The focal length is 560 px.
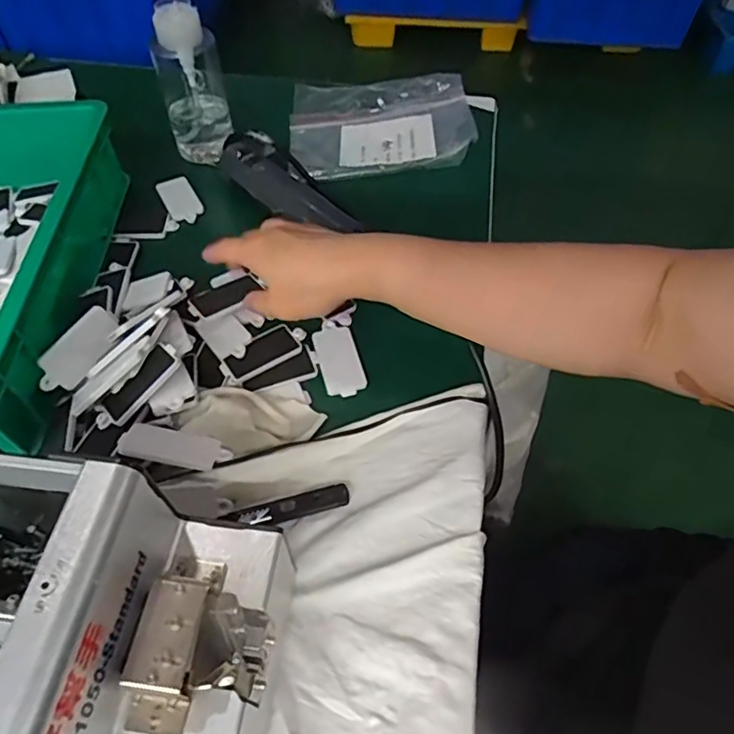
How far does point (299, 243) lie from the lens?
389 mm

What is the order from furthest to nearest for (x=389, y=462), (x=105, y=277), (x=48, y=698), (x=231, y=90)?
(x=231, y=90)
(x=105, y=277)
(x=389, y=462)
(x=48, y=698)

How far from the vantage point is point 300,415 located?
1.360ft

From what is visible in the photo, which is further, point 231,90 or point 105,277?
point 231,90

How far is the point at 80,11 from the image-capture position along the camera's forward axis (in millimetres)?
1512

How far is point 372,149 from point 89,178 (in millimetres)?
275

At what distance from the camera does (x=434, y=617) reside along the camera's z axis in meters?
0.343

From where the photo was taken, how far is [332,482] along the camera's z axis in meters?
0.393

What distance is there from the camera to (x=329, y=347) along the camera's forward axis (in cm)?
45.6

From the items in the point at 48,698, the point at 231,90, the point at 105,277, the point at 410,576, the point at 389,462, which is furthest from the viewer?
the point at 231,90

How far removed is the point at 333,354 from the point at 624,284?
0.715ft

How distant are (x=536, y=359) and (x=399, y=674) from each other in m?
0.225

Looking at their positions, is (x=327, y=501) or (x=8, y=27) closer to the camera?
(x=327, y=501)

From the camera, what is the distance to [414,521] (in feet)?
1.231

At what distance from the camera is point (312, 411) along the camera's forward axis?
42.0cm

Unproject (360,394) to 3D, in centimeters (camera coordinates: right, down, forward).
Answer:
(-0.5, 2.1, 43.4)

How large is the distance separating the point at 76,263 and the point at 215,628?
1.123 ft

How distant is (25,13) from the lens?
1539mm

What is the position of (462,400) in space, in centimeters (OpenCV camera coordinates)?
(7.2, 2.5, 42.0)

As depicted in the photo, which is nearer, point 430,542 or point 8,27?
point 430,542

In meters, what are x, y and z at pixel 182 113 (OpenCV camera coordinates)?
(-0.188, -0.258, 0.571)

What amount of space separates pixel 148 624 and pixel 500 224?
1757 mm

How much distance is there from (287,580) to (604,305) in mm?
270
